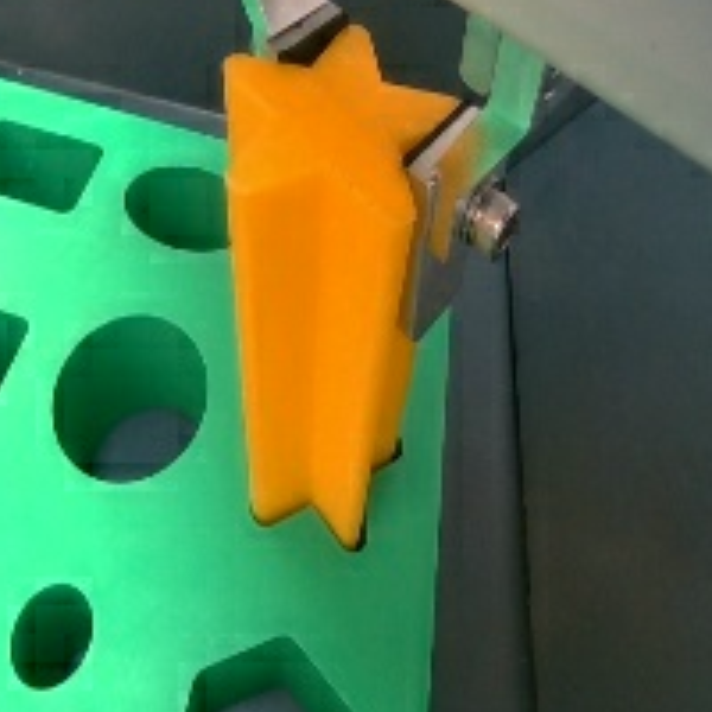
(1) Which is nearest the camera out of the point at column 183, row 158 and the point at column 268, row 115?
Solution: The point at column 268, row 115
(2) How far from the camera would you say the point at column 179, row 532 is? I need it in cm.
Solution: 16.6 centimetres
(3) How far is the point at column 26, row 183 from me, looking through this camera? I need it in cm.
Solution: 25.7 centimetres
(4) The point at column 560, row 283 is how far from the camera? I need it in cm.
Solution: 28.3 centimetres
